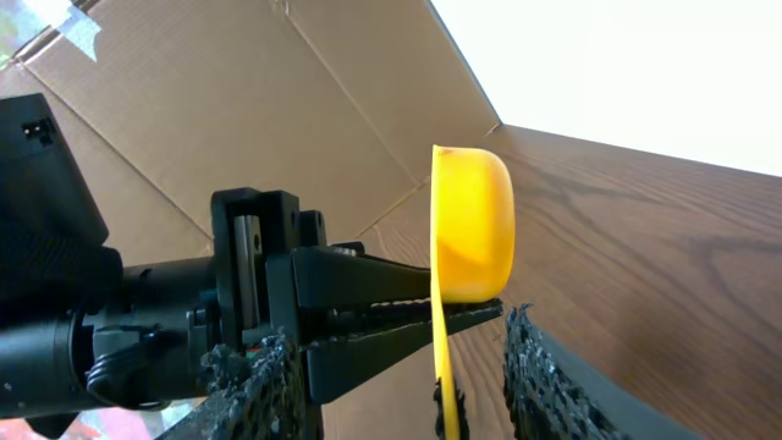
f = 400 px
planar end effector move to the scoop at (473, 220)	1 inch right; 1 inch up
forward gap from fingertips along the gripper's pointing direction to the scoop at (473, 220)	2 inches
